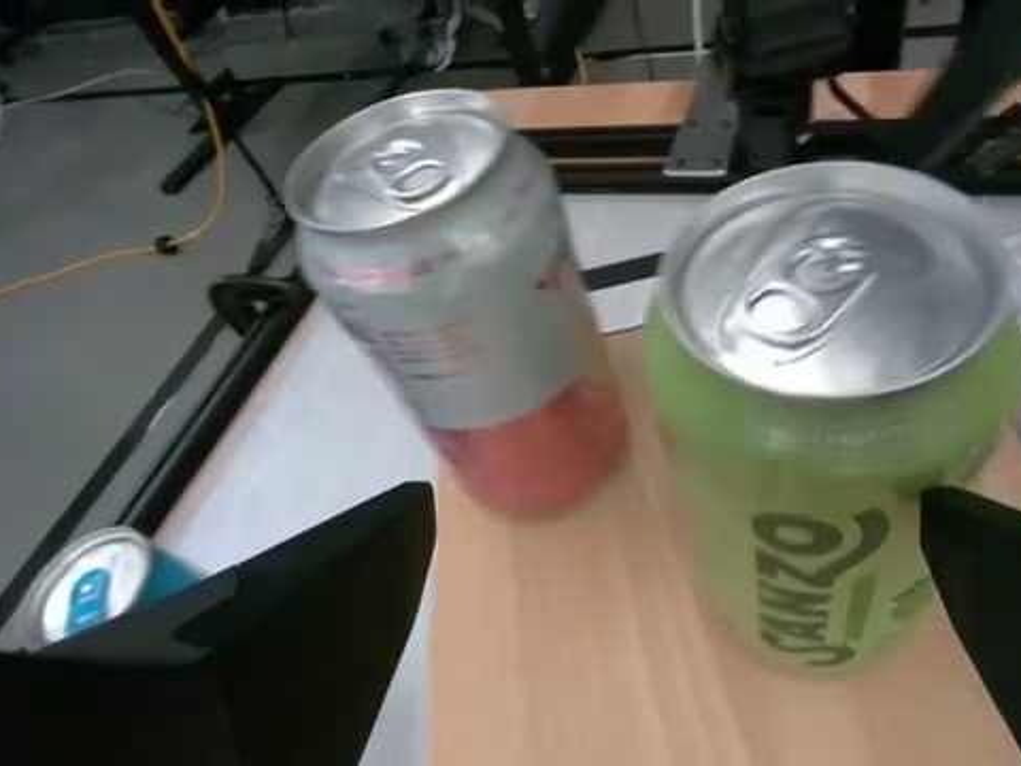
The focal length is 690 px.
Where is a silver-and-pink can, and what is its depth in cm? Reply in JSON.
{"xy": [441, 269], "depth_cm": 15.0}
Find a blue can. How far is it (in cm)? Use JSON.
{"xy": [109, 575], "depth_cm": 27.2}
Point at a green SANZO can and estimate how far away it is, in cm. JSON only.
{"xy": [837, 369], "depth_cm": 10.1}
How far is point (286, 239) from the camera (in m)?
2.156
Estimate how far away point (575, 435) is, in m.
0.210
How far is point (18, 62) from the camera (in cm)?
361.1
